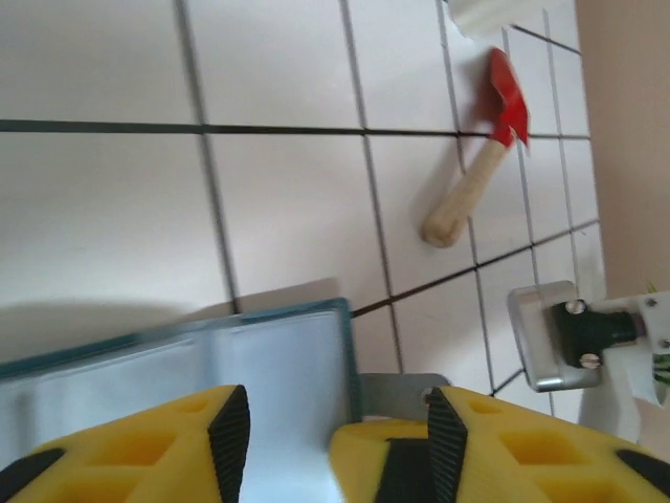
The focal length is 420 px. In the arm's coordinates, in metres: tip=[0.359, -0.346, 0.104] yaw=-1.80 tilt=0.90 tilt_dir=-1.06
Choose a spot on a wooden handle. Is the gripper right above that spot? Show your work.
Wooden handle: pixel (443, 227)
Spot straight below the gripper: (181, 358)
Offset right in the picture: about 0.154 m
Offset up in the picture: about 0.065 m
Picture right, in the arm's axes = (cos(yaw), sin(yaw)) = (cos(-1.80), sin(-1.80)) = (-0.227, -0.974)
Picture up, in the arm's axes = (-sin(yaw), cos(yaw)) = (0.974, -0.227)
Move = offset right * picture right + offset up * picture up = 0.154 * (-0.227, -0.974) + 0.065 * (0.974, -0.227) = (0.028, -0.165) m
New position = tip + move = (0.359, -0.346) + (0.028, -0.165) = (0.387, -0.511) m
Distance to move = sqrt(0.028^2 + (-0.165)^2) = 0.167 m
Lined up (within 0.02 m)? 0.167 >= 0.02, so no
